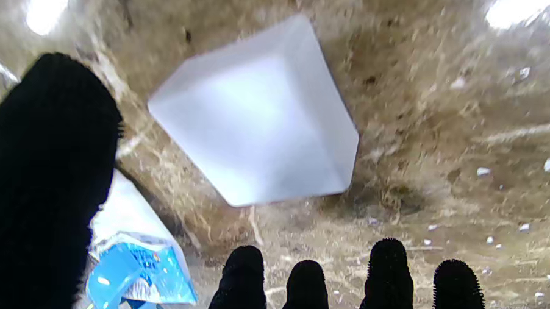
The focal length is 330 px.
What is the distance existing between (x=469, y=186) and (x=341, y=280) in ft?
0.39

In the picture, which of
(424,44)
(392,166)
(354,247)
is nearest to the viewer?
(424,44)

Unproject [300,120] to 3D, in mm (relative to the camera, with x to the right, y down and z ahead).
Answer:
(8, -10, 103)

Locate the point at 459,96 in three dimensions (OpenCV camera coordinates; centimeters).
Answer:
(6.7, -2.1, 11.9)

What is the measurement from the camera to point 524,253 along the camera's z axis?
0.17m

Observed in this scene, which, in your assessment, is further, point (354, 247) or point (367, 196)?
point (354, 247)

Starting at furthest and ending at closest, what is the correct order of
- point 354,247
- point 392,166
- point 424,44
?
point 354,247 > point 392,166 > point 424,44

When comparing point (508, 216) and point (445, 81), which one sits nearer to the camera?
point (445, 81)

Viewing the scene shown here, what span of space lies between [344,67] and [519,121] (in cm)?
6.7

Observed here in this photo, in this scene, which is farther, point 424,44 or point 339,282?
point 339,282

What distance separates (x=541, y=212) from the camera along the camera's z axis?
146mm

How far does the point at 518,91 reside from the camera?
11.2 cm

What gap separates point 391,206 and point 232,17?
0.12 m

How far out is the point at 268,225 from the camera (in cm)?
20.5

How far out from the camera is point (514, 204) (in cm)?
14.7

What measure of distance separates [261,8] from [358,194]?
0.10 meters

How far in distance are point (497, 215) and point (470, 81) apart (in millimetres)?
78

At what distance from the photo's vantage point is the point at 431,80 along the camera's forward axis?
11.8 cm

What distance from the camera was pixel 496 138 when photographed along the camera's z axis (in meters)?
0.13

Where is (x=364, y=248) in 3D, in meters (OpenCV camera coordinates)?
(0.055, 0.057, 0.198)

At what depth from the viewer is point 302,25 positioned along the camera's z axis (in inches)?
4.38

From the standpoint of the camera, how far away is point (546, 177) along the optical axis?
133 mm

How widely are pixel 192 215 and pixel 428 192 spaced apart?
14.2 cm
